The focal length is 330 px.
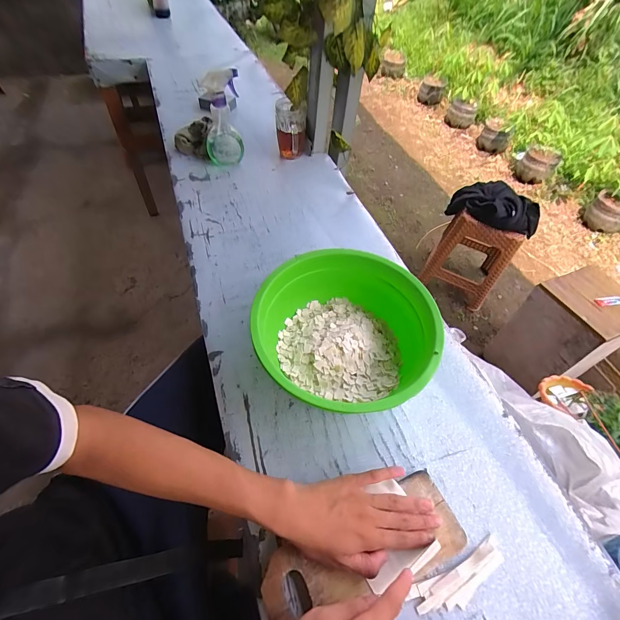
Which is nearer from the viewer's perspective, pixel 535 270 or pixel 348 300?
pixel 348 300

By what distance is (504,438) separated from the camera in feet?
1.569

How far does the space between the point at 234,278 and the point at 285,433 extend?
0.301 m

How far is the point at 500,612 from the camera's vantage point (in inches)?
14.48

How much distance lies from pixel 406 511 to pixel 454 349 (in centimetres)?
27.2

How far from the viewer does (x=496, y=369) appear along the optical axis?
951mm

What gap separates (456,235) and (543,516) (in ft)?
4.551

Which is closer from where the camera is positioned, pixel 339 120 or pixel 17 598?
pixel 17 598

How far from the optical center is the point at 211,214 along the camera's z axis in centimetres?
74.4

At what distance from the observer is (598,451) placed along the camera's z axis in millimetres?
603

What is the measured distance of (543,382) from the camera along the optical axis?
920 mm

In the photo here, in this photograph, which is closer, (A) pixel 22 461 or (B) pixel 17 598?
(A) pixel 22 461

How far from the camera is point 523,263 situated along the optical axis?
214.0cm

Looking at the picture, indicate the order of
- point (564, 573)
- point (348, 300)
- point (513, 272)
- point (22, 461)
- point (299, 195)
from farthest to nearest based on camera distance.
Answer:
point (513, 272) → point (299, 195) → point (348, 300) → point (564, 573) → point (22, 461)

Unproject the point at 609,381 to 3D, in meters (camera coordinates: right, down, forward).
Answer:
(1.262, 0.300, 1.402)

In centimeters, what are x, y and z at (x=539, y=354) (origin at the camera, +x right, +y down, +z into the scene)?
(93.5, 18.2, 135.9)

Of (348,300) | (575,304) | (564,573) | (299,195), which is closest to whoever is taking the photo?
(564,573)

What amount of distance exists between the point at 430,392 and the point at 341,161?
76.2 centimetres

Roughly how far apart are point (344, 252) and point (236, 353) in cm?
23.9

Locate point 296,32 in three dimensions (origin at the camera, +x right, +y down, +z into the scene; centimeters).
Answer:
(-2.9, -58.6, 70.5)

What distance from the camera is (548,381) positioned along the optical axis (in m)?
0.924

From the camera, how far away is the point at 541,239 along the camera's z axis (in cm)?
232.3

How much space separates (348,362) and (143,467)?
29.1 centimetres
